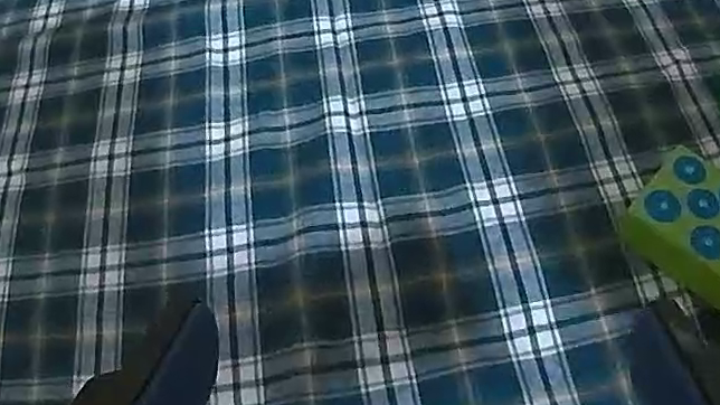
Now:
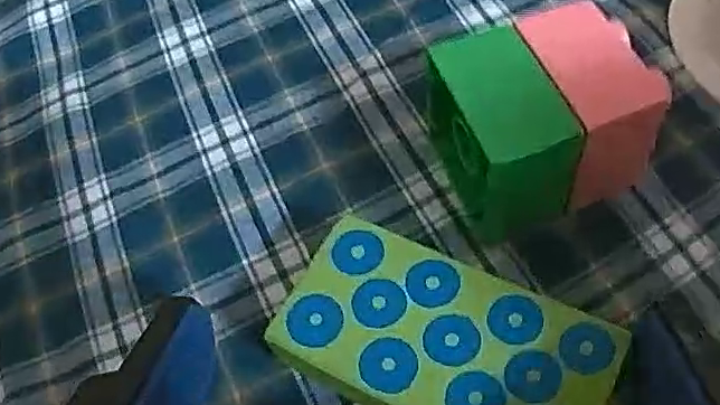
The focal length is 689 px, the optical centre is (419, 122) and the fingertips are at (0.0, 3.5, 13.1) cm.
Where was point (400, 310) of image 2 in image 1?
[716, 210]
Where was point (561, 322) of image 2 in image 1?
out of view
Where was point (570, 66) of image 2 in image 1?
out of view
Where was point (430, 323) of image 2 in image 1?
out of view
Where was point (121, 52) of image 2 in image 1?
out of view
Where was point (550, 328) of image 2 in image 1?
out of view
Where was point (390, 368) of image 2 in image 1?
[709, 244]
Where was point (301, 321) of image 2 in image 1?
[654, 205]
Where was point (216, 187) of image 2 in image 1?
[571, 109]
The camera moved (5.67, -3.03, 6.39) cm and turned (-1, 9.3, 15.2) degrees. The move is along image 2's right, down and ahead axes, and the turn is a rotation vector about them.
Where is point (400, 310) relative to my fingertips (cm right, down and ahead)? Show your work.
In image 1: (716, 210)
Lens distortion: too large to triangulate
Depth by eye ~ 11.8 cm
Right of the camera = (x - centre x) * depth / focal length = (400 - 419) * 11.8 / 689 = -0.3 cm
Down from the camera = (y - centre y) * depth / focal length = (310 - 122) * 11.8 / 689 = 3.2 cm
Offset = (right, down, depth) - fingertips = (-0.3, 3.2, 11.8) - (0.0, 3.5, 13.1) = (-0.3, -0.3, -1.3) cm
Between the fingers? yes
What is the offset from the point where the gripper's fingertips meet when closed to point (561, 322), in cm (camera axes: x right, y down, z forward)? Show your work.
In image 1: out of view, so can't triangulate
Depth by eye ~ 11.5 cm
Right of the camera ~ 2.5 cm
Down from the camera ~ 3.5 cm
Offset = (right, down, depth) - fingertips = (2.5, 3.5, 11.5) - (0.0, 3.5, 13.1) = (2.5, 0.0, -1.6) cm
Between the fingers? maybe
